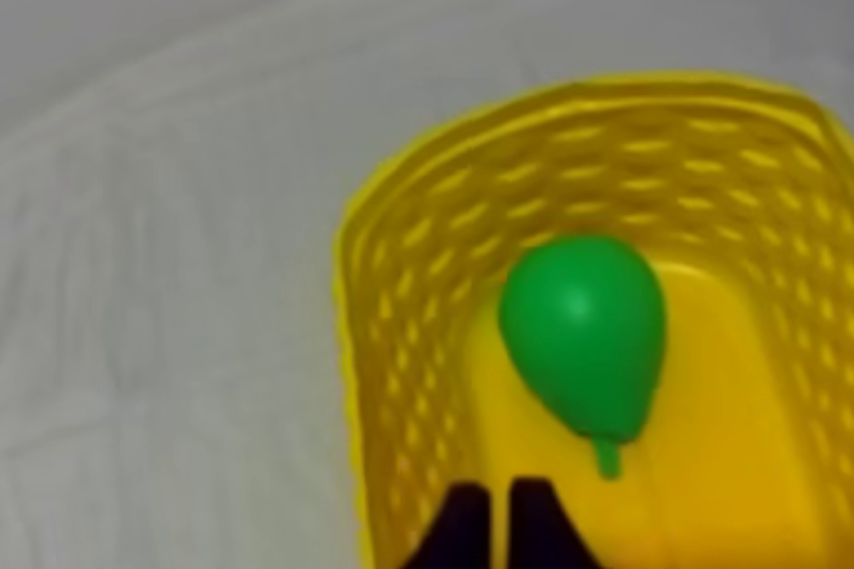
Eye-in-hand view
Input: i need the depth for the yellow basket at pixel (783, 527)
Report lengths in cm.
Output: It's about 32.1 centimetres away.
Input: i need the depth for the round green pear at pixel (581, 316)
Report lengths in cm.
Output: It's about 29.9 centimetres away.
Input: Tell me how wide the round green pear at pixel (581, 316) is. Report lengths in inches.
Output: Around 2.8 inches, I'd say.
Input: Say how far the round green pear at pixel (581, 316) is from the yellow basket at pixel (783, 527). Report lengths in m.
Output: 0.118 metres
